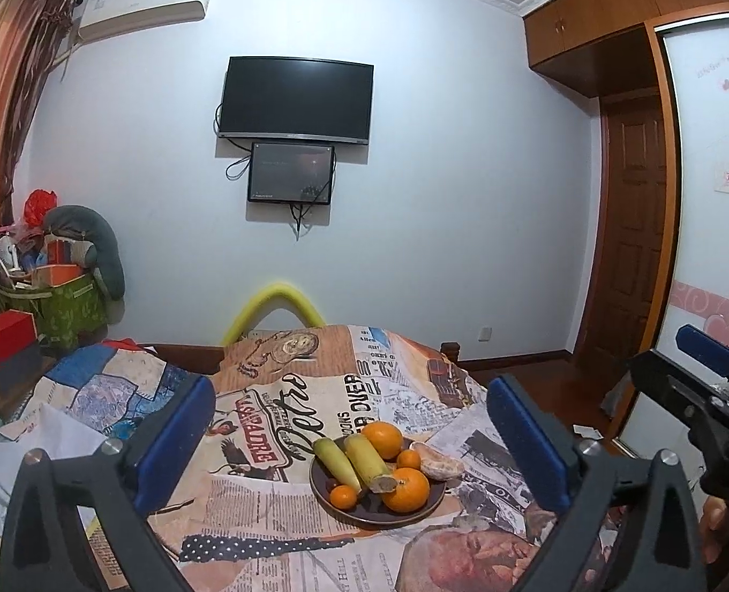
How far away does the newsprint-patterned cloth at (265,501) sit from the point where this was shot (m)? 0.36
Along the viewing direction, how far away is the dark plate at (427,513) (m)? 0.36
What is the distance between the camera and the spot at (175,412) (m)? 0.08
Measure the straight-line distance from the dark plate at (427,513) to the newsprint-patterned cloth at (265,501). (Unit: m) 0.21
